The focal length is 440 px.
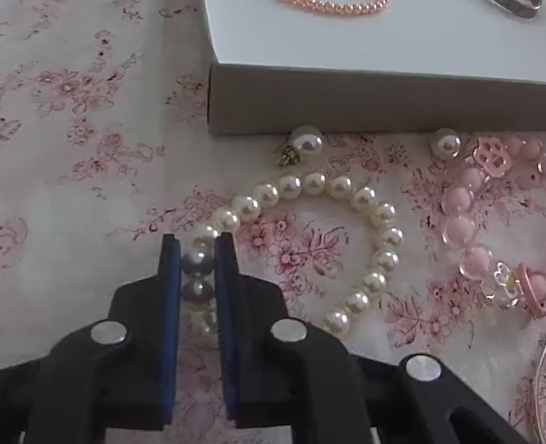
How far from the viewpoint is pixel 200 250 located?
134 mm

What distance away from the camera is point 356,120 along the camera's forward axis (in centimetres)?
16.4

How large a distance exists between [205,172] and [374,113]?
2.67 inches

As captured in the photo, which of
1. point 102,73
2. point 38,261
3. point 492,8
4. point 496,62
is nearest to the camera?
point 38,261

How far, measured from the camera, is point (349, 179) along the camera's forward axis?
0.528 feet

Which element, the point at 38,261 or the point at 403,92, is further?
the point at 403,92

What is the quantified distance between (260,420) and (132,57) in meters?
0.16

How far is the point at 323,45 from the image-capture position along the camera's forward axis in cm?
19.8

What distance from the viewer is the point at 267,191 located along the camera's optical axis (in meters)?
0.15

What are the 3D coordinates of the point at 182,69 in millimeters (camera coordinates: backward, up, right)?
(-178, 65, -39)

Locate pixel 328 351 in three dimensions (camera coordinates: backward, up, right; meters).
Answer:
(-0.074, -0.023, 0.010)

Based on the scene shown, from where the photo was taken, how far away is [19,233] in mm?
129

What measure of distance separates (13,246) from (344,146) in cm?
12.7

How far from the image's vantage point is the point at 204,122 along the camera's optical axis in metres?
0.17

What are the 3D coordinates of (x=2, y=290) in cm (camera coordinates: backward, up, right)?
(-11.8, -2.5, -8.3)

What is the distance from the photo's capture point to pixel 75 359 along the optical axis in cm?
6.5

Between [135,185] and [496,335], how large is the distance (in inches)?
5.48

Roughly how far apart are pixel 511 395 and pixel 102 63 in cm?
21.2

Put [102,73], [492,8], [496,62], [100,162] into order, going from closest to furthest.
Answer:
[100,162] < [102,73] < [496,62] < [492,8]

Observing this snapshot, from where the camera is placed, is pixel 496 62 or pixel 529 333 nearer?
pixel 529 333

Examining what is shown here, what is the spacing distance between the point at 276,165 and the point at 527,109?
0.400ft

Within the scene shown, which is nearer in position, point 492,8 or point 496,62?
point 496,62

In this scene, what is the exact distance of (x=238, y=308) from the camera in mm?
87
